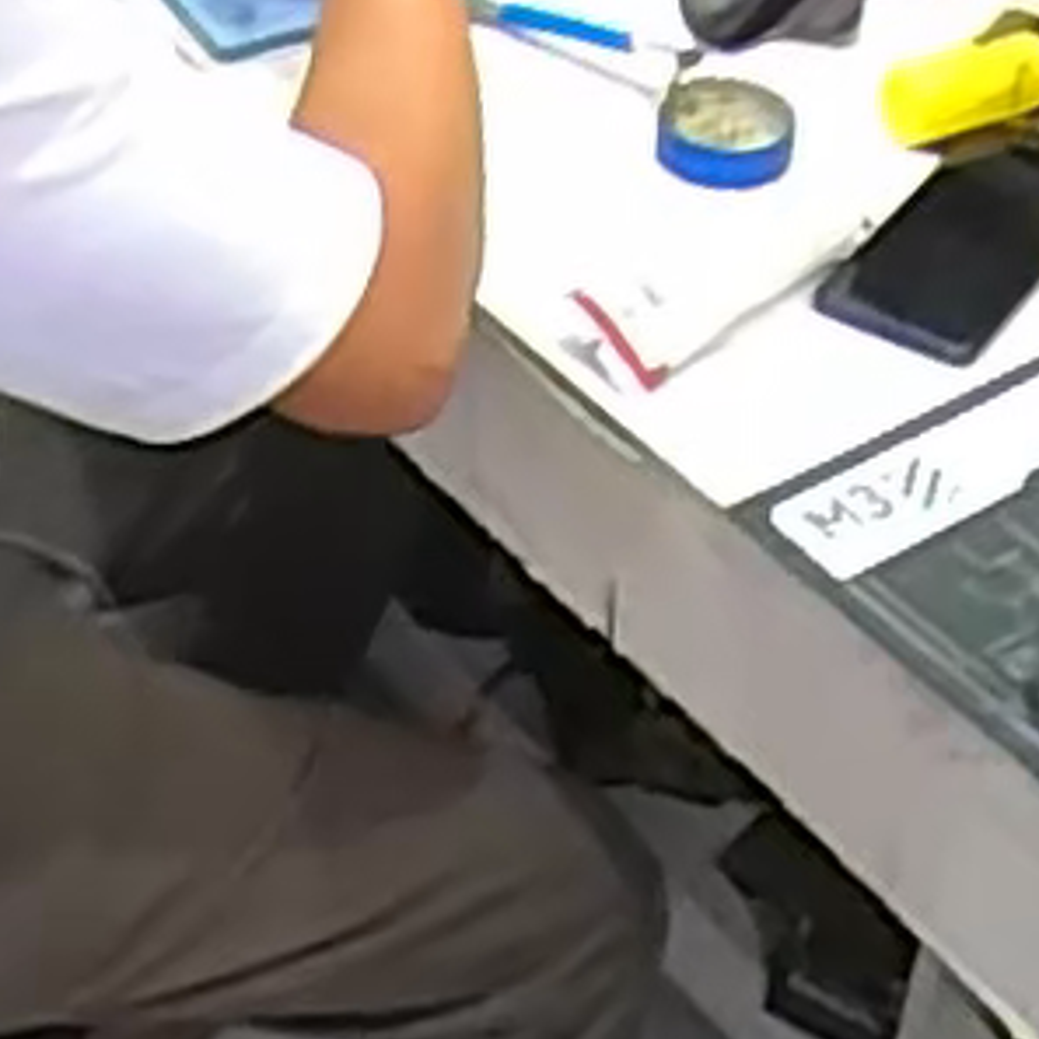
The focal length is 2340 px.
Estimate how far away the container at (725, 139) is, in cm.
103.6
